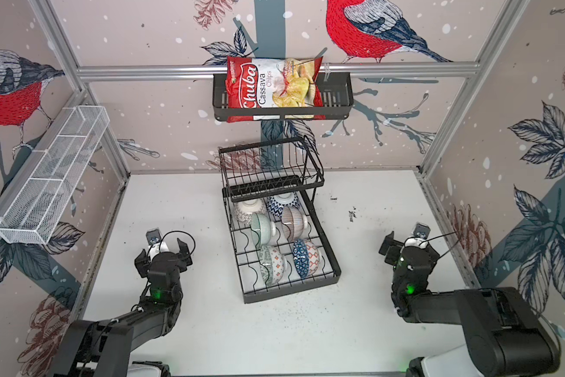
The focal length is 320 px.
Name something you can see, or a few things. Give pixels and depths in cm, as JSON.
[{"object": "white red dotted bowl", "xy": [245, 210], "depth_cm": 103.5}, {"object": "orange and blue patterned bowl", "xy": [277, 203], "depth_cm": 104.7}, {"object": "maroon striped bowl", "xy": [294, 223], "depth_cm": 95.1}, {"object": "white wire mesh basket", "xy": [28, 216], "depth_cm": 70.9}, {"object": "red cassava chips bag", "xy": [252, 82], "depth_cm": 88.8}]
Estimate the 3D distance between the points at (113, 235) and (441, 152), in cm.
121.2
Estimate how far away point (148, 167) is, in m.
1.263
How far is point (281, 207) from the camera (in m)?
1.043
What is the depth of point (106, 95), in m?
1.021
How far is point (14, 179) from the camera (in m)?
0.716
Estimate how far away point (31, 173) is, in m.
0.730
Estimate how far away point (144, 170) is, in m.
1.263
